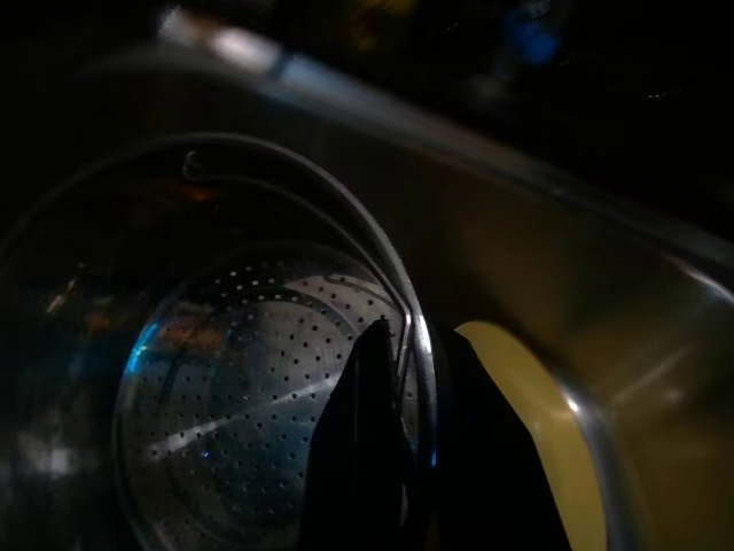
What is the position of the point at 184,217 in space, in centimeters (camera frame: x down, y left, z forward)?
(-1.4, 5.5, 14.0)

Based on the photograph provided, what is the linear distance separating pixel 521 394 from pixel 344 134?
276mm

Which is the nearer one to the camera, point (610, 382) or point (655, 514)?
point (655, 514)

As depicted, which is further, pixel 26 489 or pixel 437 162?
pixel 437 162

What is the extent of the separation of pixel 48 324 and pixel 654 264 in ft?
1.29

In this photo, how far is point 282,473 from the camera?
13.6 centimetres

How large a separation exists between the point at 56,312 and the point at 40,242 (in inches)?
0.97

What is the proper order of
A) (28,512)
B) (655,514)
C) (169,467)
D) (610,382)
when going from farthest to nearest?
(610,382), (655,514), (169,467), (28,512)

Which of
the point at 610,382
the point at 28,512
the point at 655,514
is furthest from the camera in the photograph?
the point at 610,382

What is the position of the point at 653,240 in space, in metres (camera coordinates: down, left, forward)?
(-0.019, -0.232, 0.362)

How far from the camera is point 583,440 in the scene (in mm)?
406

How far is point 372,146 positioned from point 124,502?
0.28m

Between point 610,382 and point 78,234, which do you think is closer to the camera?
point 78,234

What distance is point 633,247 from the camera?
36.2cm

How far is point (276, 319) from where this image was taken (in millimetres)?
150

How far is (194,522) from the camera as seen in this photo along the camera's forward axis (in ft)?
0.47

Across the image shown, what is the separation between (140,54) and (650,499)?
0.50 meters

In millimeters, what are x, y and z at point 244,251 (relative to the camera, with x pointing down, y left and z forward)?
(-4, 40, 155)

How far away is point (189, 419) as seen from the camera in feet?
0.49

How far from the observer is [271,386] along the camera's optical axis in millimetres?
144

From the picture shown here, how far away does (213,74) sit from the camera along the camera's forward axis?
1.067ft

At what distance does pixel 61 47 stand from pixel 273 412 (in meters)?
0.24

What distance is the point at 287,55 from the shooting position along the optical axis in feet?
1.13
